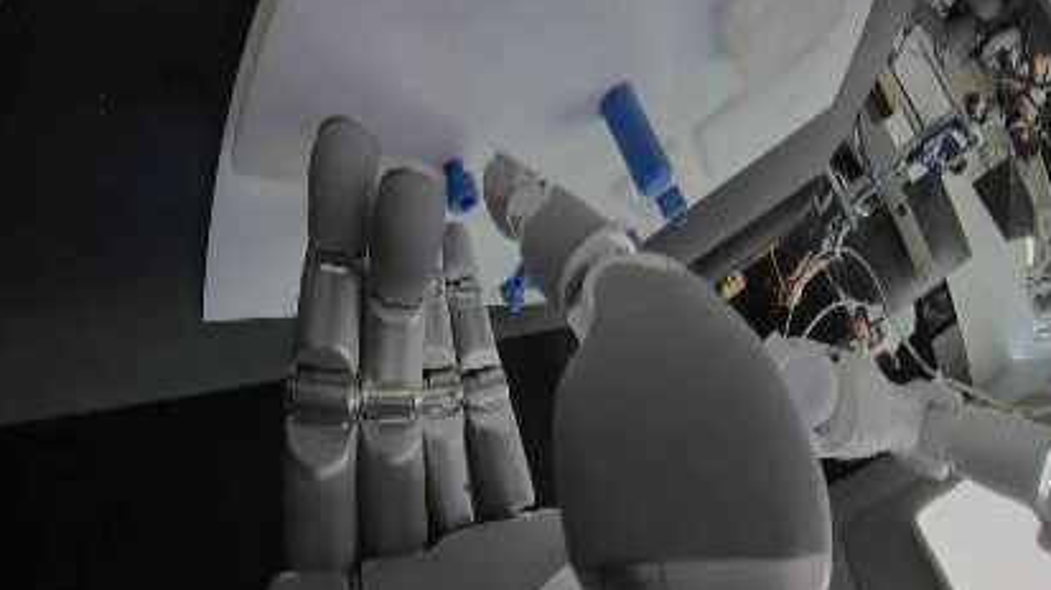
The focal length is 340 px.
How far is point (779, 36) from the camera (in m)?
0.142
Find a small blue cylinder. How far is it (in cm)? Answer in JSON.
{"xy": [622, 113], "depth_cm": 13.0}
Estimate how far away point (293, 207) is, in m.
0.113
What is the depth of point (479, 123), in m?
0.123
